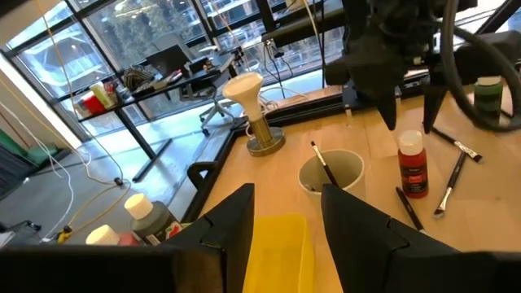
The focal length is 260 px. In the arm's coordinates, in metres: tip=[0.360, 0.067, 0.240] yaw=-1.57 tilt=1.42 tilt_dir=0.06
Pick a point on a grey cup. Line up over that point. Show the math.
Grey cup: at (347, 169)
Going straight down, the gripper lands: below the picture
Offset right in the picture ≈ 0.052 m
Offset up in the picture ≈ 0.208 m
Picture right, in the arm's axes = (cos(yaw), sin(yaw)) = (cos(-1.57), sin(-1.57)) = (0.001, -1.000)
Picture up, in the arm's axes = (-sin(yaw), cos(yaw)) = (1.000, 0.001)
Move = offset right * picture right + offset up * picture up = 0.052 * (0.001, -1.000) + 0.208 * (1.000, 0.001) = (0.208, -0.052) m
Goal = tip + move = (0.360, 0.067) + (0.208, -0.052) = (0.568, 0.015) m
Distance to move = sqrt(0.208^2 + (-0.052)^2) = 0.214 m
Already lined up (within 0.02 m)? 0.214 >= 0.02, so no
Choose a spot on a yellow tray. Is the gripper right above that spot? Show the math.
Yellow tray: at (277, 256)
Going straight down, the gripper lands: below the picture
Offset right in the picture ≈ -0.078 m
Offset up in the picture ≈ 0.169 m
Picture right, in the arm's axes = (cos(yaw), sin(yaw)) = (cos(-1.57), sin(-1.57)) = (0.001, -1.000)
Picture up, in the arm's axes = (-sin(yaw), cos(yaw)) = (1.000, 0.001)
Move = offset right * picture right + offset up * picture up = -0.078 * (0.001, -1.000) + 0.169 * (1.000, 0.001) = (0.169, 0.078) m
Goal = tip + move = (0.360, 0.067) + (0.169, 0.078) = (0.529, 0.145) m
Distance to move = sqrt(0.169^2 + 0.078^2) = 0.186 m
Lined up (within 0.02 m)? 0.186 >= 0.02, so no
